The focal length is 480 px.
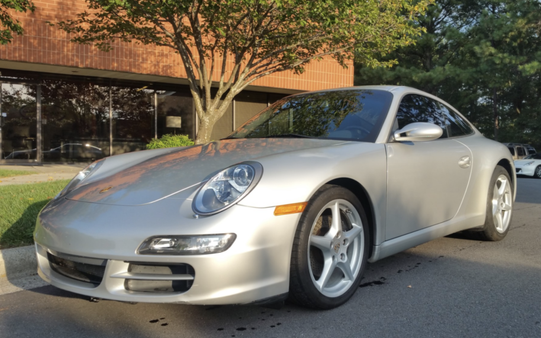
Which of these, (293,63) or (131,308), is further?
(293,63)

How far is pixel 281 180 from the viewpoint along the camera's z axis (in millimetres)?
2619

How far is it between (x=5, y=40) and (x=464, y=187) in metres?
7.20

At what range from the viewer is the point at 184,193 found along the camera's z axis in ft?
8.60

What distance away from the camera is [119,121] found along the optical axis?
15289mm

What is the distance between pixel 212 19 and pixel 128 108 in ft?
27.7

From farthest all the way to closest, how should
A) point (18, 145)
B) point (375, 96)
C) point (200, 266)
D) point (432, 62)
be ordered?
point (432, 62)
point (18, 145)
point (375, 96)
point (200, 266)

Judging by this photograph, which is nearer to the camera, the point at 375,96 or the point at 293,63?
the point at 375,96

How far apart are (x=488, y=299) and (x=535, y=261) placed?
1.24 m

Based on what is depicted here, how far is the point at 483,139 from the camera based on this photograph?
15.4 feet

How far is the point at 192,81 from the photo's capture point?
8.68 m

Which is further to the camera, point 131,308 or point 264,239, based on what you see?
point 131,308

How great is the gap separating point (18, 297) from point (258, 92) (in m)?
15.0

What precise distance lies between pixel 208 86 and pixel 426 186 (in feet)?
19.2

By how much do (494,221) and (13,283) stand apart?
163 inches

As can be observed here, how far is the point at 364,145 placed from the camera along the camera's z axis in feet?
10.6

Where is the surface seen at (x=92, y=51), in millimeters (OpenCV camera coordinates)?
(-4707, -3091, 12717)

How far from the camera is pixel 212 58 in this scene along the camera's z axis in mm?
9777

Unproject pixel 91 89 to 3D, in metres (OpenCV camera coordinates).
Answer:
(-5.50, -2.45, 14.81)

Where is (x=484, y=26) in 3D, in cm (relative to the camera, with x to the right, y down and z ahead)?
(1119, -743, 2524)

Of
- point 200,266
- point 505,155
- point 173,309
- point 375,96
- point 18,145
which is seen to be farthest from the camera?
point 18,145

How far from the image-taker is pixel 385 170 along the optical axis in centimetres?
323

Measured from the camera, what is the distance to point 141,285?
2420mm
